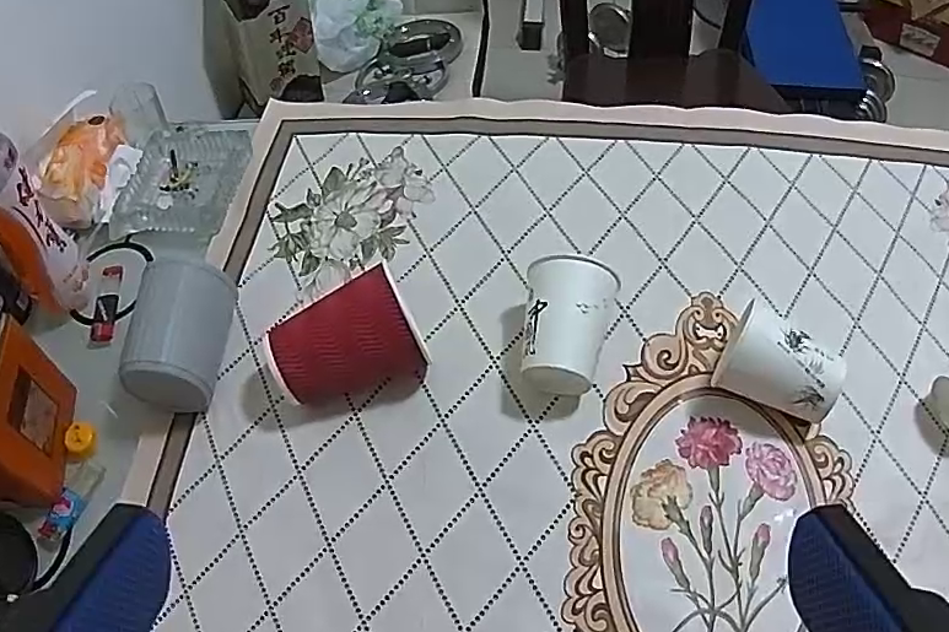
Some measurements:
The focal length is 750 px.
The photo shows the red ribbed cup seen at (x=345, y=335), relative to the white cup seen at (x=561, y=322), on the left.
Vertical direction in the photo, the white cup seen at (x=561, y=322) to the orange box seen at (x=14, y=425): down.
to get centred horizontally in the frame, the orange box seen at (x=14, y=425) needs to go right.
Measured against the orange box seen at (x=14, y=425), the grey cup seen at (x=176, y=331) falls to the right in the image.
